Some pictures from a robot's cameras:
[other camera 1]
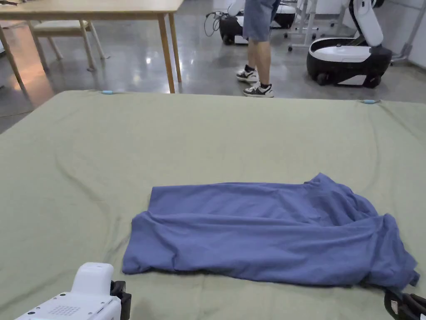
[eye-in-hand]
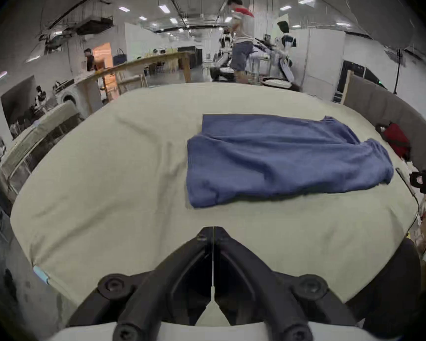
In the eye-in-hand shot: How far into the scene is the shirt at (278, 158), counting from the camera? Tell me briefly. The shirt at (278, 158) sits 24.6 centimeters from the camera.
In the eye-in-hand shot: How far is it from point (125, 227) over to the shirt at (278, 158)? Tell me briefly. A string stretched from point (125, 227) to the shirt at (278, 158) would measure 27.8 centimeters.
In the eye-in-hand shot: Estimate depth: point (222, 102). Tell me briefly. The range from the camera to point (222, 102) is 52.8 centimeters.
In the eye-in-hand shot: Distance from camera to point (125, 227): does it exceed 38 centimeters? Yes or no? No.
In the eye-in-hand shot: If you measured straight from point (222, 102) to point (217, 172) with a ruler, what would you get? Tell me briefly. Point (217, 172) lies at a distance from point (222, 102) of about 41.2 centimeters.
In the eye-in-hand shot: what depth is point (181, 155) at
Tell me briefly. Along the camera's viewing axis, point (181, 155) is 26.8 centimeters out.
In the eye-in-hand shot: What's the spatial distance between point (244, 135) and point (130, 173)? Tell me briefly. Measured in 3D, the distance from point (244, 135) to point (130, 173) is 24.4 centimeters.
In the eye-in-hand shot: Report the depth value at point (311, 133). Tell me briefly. The distance between the lens and point (311, 133) is 34.7 centimeters.
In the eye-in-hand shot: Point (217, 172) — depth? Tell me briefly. Point (217, 172) sits 22.9 centimeters from the camera.
